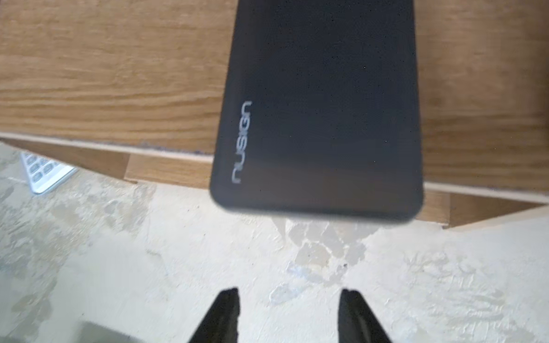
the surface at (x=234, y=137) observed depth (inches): 4.3
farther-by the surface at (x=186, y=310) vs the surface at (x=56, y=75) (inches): 5.3
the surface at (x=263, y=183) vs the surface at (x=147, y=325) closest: surface at (x=263, y=183)
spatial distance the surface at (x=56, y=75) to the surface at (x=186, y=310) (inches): 8.6
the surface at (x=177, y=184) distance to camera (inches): 12.3
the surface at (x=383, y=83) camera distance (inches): 4.0
